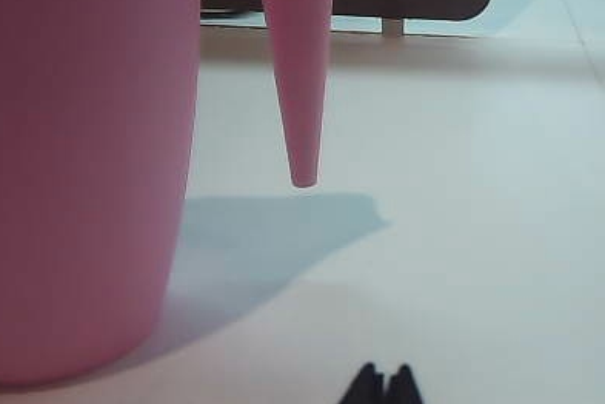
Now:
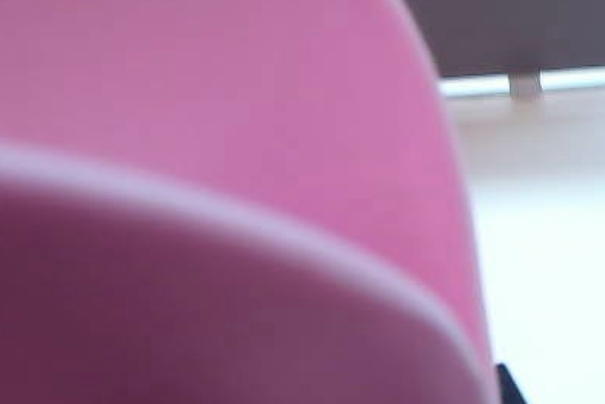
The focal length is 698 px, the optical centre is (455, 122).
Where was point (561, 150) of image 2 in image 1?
[409, 59]
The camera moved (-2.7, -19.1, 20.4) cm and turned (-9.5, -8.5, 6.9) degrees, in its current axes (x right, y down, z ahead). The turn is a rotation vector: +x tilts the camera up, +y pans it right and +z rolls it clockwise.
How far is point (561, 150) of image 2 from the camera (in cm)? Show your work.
Same point in image 1: (409, 59)
Lens distortion: small
With the camera's turn undone = (409, 59) rotated by (9.5, 8.5, -6.9) degrees = (498, -61)
Disparity in y = -61 − 150 = -211 px
Pixels from centre = -61 − 122 = -183 px
Depth = (focal length × move down − pixels from centre × move ahead) ÷ disparity = (698 × (-19.1) − (-183) × 20.4) ÷ (-211) = (-13331.8 − (-3733.2)) ÷ (-211) = -9598.6 ÷ (-211) = 45.5 cm
